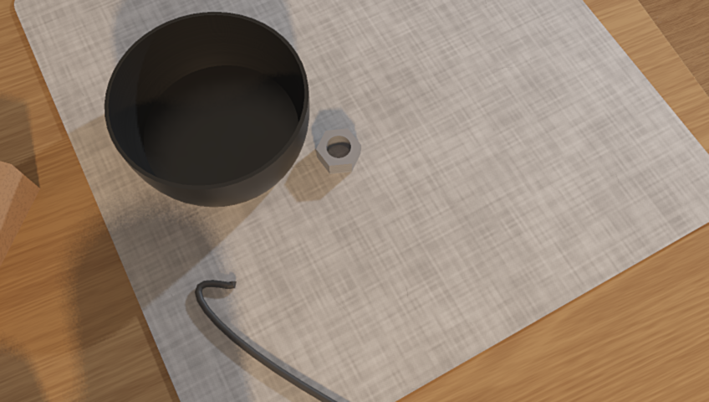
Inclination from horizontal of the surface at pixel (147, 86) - 76°
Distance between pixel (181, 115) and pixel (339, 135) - 11.1 centimetres
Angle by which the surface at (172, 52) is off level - 82°
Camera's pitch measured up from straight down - 21°
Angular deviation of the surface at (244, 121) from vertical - 90°
